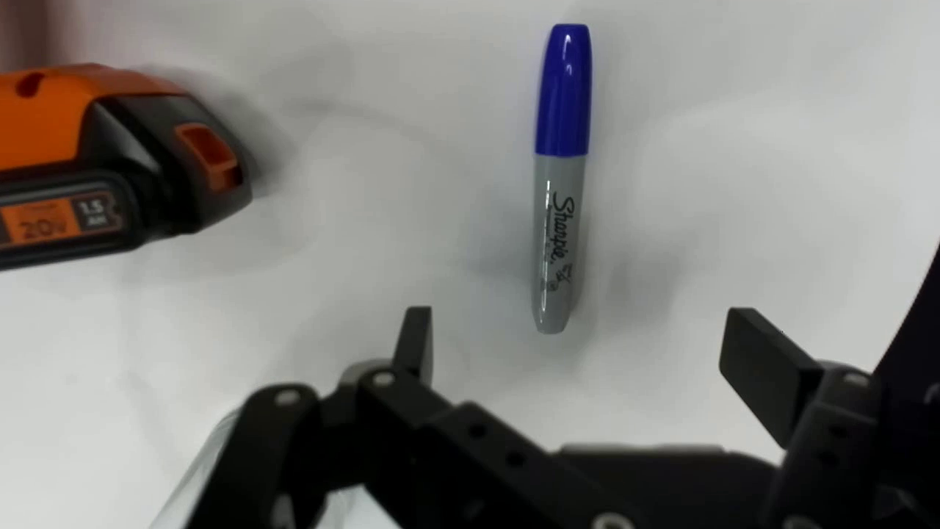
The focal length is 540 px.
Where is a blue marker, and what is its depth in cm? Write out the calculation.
Position in the image: (562, 179)
Edge pixels: (534, 177), (584, 180)
Size in pixels = √((584 − 534)² + (180 − 177)²) = 50 px
Real size ≈ 2.0 cm
Depth = focal length × real size ÷ size in pixels = 540 × 2.0 ÷ 50 = 21.6 cm
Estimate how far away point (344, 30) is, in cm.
20.9
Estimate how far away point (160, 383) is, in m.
0.262
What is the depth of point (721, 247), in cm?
25.0
